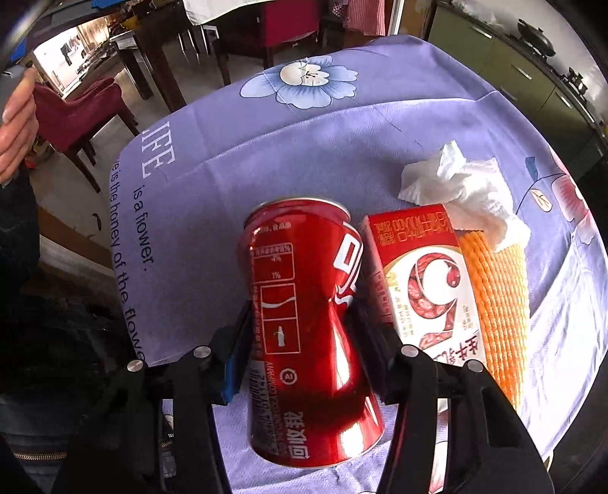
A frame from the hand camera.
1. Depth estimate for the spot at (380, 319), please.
I'd say 11.2 cm.
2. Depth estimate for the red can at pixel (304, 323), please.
I'd say 7.4 cm.
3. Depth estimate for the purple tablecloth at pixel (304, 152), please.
I'd say 18.0 cm.
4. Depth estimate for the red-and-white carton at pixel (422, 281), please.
I'd say 10.6 cm.
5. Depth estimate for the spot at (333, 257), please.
I'd say 8.4 cm.
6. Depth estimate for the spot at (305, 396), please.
I'd say 6.7 cm.
